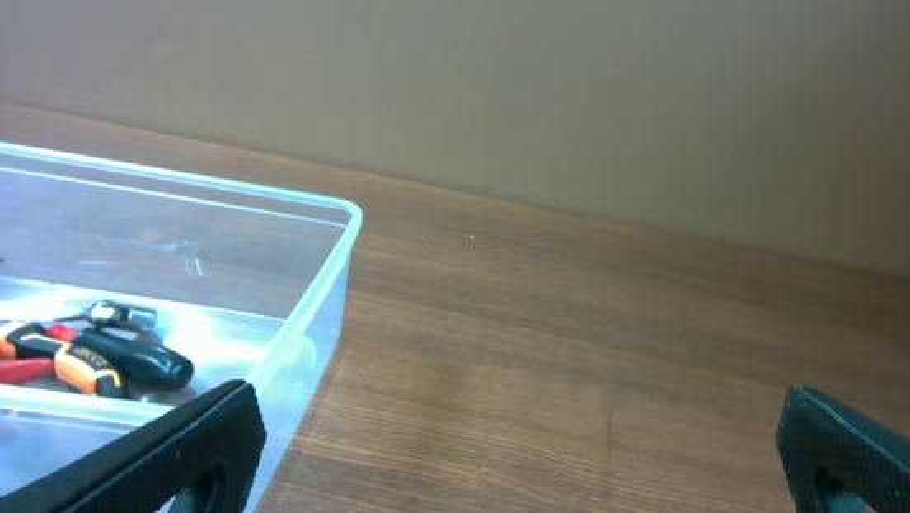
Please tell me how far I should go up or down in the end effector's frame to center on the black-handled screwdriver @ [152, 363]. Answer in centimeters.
down 12.4
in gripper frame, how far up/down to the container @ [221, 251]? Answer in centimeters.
down 9.5
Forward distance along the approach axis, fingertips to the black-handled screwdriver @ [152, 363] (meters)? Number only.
0.157
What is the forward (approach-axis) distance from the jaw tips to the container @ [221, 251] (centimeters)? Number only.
23.1
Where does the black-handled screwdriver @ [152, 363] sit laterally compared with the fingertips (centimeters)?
left 20.4
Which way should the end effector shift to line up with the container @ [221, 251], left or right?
left
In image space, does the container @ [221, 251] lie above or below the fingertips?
above
